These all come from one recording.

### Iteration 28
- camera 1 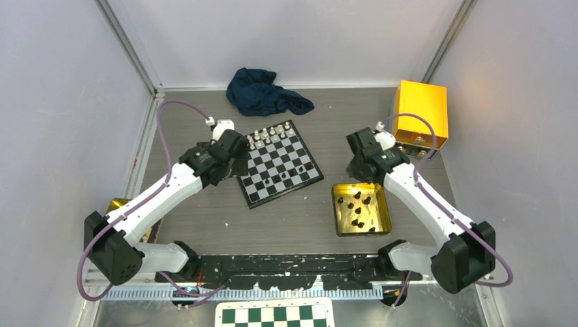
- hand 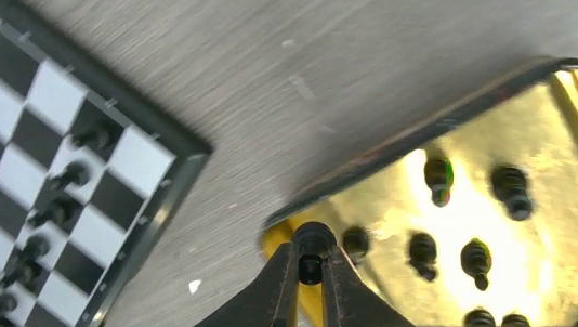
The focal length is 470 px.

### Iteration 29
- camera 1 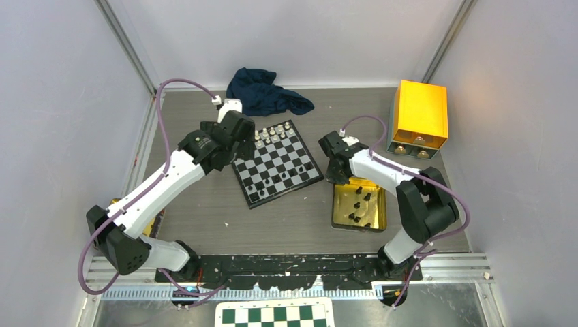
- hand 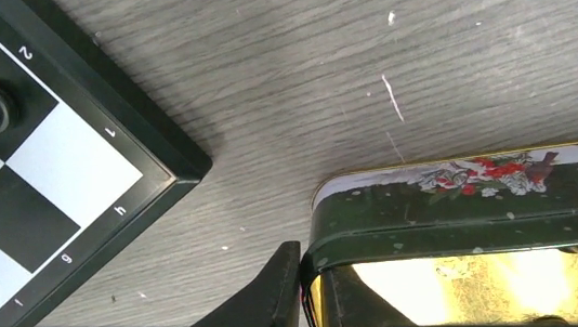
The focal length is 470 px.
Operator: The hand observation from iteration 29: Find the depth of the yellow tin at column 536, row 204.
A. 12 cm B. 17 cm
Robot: A
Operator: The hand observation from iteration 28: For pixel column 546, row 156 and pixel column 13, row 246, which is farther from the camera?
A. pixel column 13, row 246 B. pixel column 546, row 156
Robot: A
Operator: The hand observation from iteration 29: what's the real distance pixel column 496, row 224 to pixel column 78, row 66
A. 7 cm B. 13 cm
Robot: B
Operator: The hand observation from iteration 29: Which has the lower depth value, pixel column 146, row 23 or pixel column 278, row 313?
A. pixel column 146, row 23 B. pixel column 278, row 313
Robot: B
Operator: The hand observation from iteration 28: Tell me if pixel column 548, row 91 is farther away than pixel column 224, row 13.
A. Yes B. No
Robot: B
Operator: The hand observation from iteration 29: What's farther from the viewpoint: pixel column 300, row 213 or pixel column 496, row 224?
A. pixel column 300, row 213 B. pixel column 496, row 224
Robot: A
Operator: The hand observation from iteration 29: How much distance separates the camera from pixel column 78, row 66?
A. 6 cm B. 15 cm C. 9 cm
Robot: B
